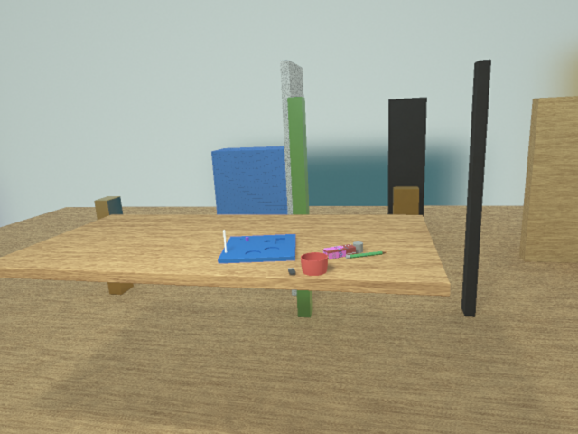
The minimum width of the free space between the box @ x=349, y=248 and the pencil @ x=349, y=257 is 10mm.
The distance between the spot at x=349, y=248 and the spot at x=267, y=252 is 202mm.
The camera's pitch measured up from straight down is 76°.
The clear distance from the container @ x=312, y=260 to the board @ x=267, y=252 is 58mm.
